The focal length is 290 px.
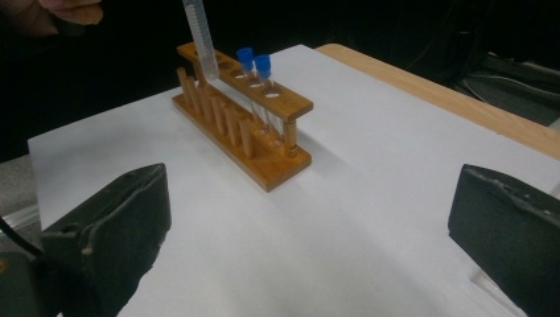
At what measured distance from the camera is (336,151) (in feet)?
1.179

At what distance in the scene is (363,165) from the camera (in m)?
0.339

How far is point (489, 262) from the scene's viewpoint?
0.239ft

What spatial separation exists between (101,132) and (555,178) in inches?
22.41

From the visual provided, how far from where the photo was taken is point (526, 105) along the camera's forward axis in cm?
146.9

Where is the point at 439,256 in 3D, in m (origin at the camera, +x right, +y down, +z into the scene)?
(0.141, 0.087, 0.251)

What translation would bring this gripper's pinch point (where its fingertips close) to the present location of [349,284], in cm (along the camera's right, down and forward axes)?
(4.9, 9.9, 12.5)

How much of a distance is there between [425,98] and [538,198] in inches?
18.23

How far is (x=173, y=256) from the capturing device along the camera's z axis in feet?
0.863

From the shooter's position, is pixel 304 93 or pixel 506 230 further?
pixel 304 93

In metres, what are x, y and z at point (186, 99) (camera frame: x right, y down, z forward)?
(-0.133, -0.084, 0.413)

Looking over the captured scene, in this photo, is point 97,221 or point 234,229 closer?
point 97,221

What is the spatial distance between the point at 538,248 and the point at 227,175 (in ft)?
0.985

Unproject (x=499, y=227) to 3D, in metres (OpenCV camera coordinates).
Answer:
(0.053, 0.017, 0.069)

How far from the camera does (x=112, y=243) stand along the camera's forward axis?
0.201 feet

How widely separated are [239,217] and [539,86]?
2.008 metres

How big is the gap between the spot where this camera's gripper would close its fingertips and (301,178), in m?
0.217

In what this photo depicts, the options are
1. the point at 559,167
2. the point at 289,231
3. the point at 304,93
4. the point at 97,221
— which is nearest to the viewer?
the point at 97,221

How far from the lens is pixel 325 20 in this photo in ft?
4.928

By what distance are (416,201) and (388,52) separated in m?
1.363

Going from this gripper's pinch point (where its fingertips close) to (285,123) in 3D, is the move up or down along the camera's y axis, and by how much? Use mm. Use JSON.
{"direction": "up", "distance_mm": 42}

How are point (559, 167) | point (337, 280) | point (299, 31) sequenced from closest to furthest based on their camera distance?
point (337, 280) < point (559, 167) < point (299, 31)

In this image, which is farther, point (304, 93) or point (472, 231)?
point (304, 93)

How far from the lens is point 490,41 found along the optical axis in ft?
5.382

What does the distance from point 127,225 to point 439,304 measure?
0.245 metres

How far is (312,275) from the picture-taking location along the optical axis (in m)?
0.245

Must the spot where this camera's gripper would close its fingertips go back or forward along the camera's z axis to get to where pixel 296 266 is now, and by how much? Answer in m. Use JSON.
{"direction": "forward", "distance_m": 0.140}
